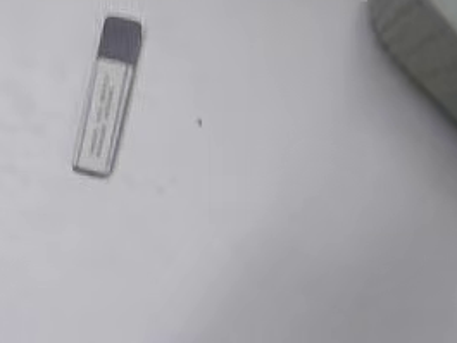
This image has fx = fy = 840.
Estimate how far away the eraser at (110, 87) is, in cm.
32.7
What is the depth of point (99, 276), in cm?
34.8
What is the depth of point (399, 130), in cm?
34.7
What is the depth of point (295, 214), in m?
0.348
